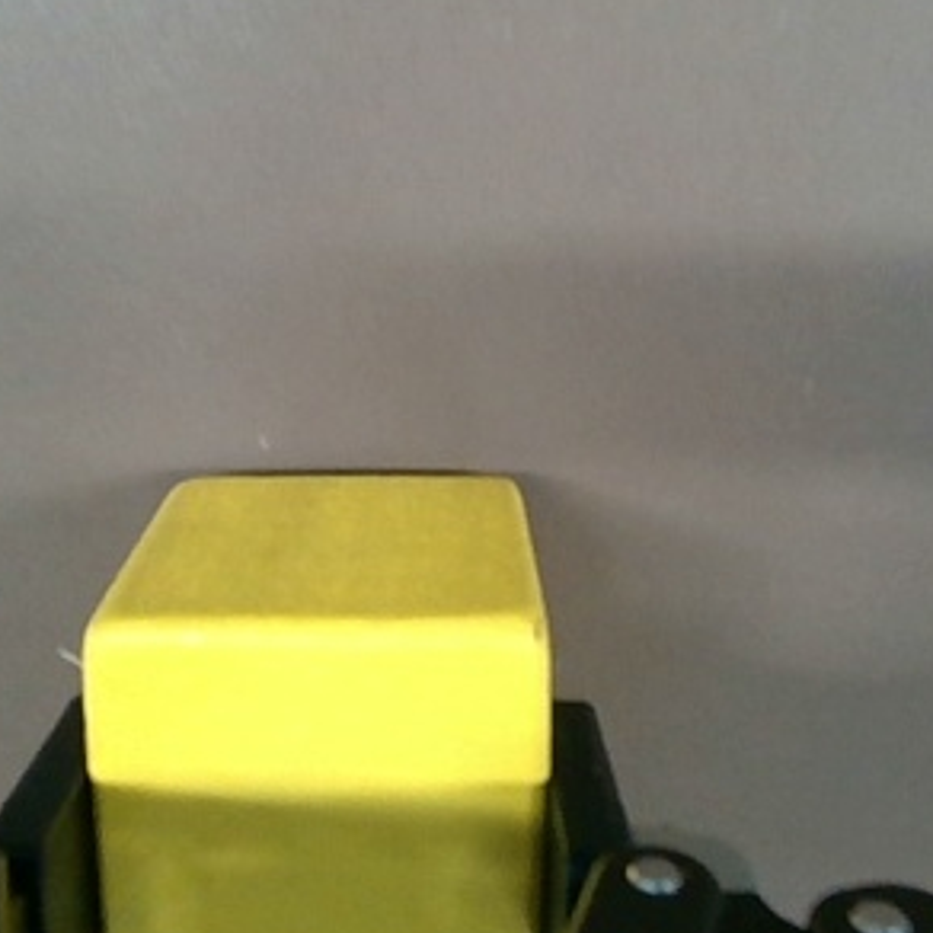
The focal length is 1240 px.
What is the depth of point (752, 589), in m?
0.184
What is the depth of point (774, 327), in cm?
17.7
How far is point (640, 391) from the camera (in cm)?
17.9
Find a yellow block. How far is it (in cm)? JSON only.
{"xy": [317, 650], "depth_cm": 12.8}
